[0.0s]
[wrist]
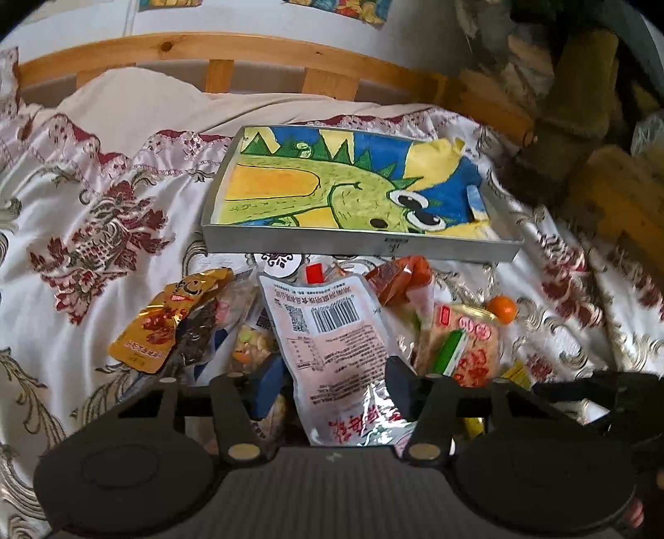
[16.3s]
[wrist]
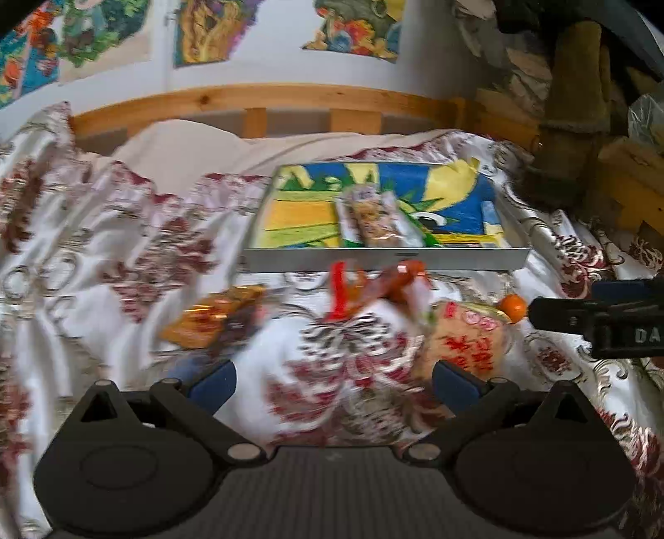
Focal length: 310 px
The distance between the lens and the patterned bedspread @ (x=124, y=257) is 13.2 in.
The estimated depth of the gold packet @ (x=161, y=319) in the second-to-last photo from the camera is 7.8 in.
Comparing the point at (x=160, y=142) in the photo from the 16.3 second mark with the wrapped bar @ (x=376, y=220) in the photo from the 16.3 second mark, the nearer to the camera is the wrapped bar @ (x=376, y=220) in the photo from the 16.3 second mark.
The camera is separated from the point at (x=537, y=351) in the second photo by 10.5 in.
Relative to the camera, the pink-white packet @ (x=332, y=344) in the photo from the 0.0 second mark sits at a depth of 7.7 in.
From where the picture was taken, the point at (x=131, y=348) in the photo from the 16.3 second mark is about 9.2 in away.
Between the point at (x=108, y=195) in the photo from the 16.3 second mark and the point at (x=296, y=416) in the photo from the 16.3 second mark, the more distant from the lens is the point at (x=108, y=195) in the photo from the 16.3 second mark.
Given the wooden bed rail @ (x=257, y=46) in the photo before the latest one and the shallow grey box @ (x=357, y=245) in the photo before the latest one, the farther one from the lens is the wooden bed rail.
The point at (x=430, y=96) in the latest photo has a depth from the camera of 26.5 in.
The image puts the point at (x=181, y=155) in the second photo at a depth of 18.9 in.
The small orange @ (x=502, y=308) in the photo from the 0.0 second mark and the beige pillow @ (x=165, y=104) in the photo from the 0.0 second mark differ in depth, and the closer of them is the small orange.
